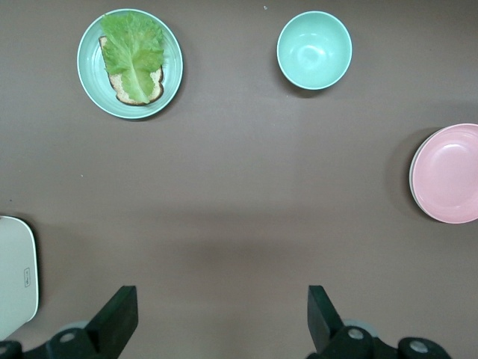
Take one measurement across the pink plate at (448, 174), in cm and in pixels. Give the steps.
Actual span ≈ 18.6 cm
Edge pixels: (443, 128), (443, 221)
Apparent span = 221 − 128 = 93 px
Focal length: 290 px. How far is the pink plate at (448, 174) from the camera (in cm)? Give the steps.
Depth = focal length × actual span ÷ apparent span = 290 × 18.6 ÷ 93 = 58.0 cm
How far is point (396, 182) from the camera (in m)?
0.592
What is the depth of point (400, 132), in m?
0.580
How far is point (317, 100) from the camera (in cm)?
57.4
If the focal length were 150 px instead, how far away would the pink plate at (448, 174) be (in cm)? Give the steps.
Depth = focal length × actual span ÷ apparent span = 150 × 18.6 ÷ 93 = 30.0 cm
